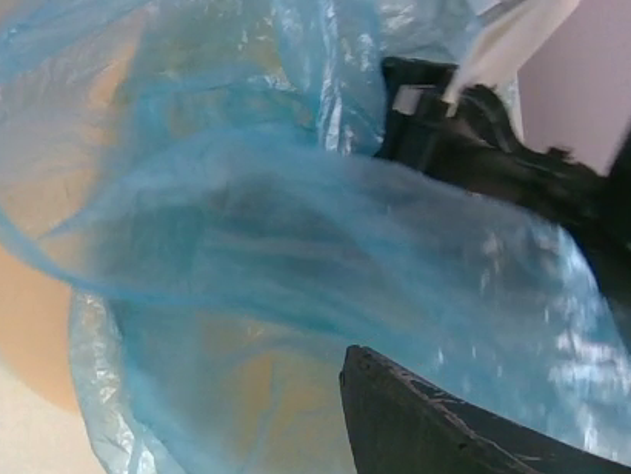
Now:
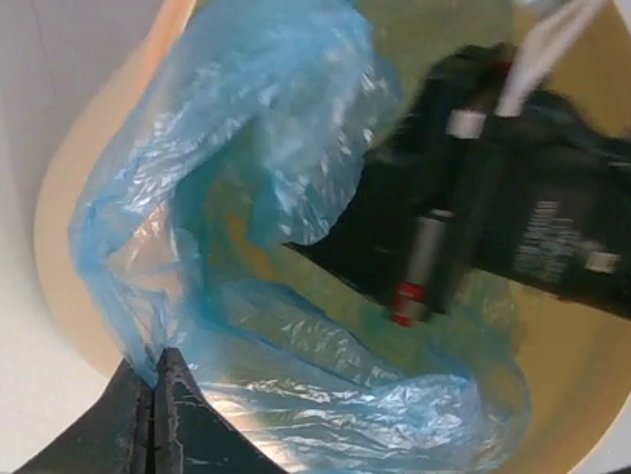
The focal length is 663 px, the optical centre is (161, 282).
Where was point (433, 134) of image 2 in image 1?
moved
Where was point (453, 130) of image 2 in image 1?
moved
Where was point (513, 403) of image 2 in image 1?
hidden
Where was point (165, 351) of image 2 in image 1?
moved
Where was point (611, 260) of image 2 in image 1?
moved
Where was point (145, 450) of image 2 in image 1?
on the gripper
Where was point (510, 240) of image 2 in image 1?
moved
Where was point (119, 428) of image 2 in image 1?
on the gripper
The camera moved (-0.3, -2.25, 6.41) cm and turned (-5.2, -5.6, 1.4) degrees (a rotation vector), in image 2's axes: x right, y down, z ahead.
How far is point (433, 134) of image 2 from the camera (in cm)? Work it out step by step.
In image 1: it moved, so can't triangulate
Depth by eye: about 24.0 cm
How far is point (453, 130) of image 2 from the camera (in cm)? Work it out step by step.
In image 1: it moved, so can't triangulate
Depth by eye: about 23.1 cm
